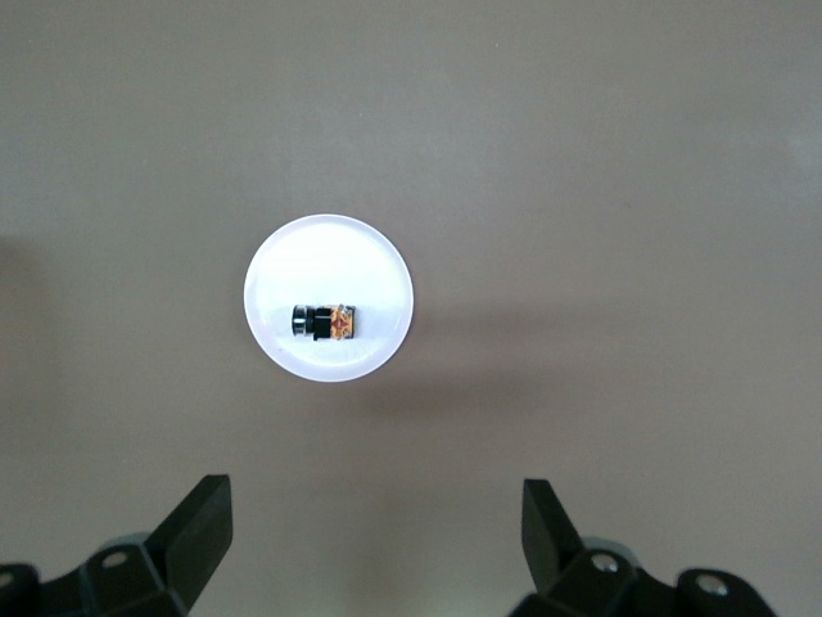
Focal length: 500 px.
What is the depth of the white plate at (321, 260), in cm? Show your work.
Physical size ~ 18.3 cm
Edges: (244, 298), (412, 298)
Size in pixels = 412 - 244 = 168 px
Depth = focal length * physical size / size in pixels = 500 * 18.3 / 168 = 54.5 cm
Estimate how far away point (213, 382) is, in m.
0.57
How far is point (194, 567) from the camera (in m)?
0.12
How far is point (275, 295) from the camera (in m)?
0.55
